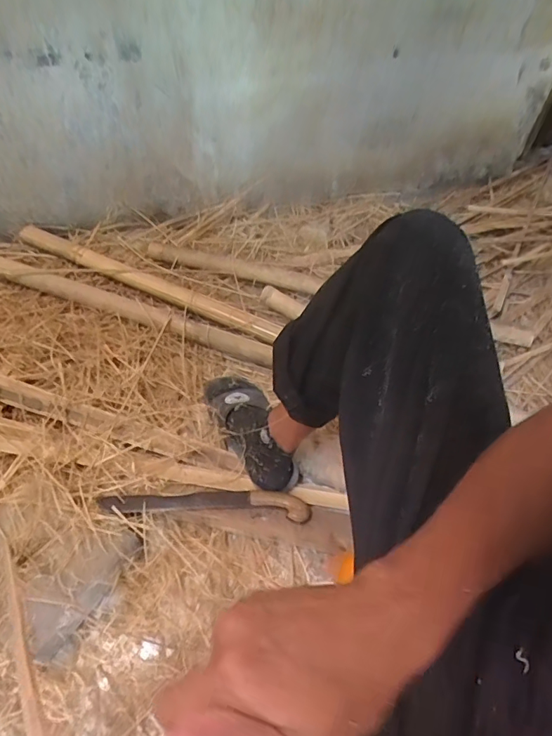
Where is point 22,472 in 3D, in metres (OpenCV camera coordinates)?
(-0.406, 0.167, 0.757)

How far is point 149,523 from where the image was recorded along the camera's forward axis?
723 mm

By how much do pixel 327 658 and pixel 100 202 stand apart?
106.6cm

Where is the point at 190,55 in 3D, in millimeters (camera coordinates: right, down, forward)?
(-162, -593, 897)

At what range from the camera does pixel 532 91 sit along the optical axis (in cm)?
103.9

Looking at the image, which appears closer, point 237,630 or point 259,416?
point 237,630

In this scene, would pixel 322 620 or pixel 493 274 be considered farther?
pixel 493 274

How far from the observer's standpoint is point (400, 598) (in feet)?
0.79

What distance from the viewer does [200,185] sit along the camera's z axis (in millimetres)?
1083

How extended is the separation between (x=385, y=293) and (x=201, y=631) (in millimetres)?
554

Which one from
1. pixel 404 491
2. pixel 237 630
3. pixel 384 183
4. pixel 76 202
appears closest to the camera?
pixel 237 630

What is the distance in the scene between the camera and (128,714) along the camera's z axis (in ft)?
2.10

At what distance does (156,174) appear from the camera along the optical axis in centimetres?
103.5

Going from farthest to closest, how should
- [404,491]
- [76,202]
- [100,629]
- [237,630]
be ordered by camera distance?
[76,202] → [100,629] → [404,491] → [237,630]

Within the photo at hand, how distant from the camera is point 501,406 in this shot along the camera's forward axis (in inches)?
17.09

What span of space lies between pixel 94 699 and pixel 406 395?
1.999 ft

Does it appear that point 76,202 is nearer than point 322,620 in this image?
No

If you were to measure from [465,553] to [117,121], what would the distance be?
98.1 cm

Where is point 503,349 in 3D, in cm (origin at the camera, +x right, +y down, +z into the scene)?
(45.7, -3.7, 95.0)

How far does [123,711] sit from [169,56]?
1077 mm

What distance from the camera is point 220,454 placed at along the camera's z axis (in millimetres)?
826

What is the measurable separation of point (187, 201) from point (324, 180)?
350 millimetres

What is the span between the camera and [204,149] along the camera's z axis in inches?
40.86
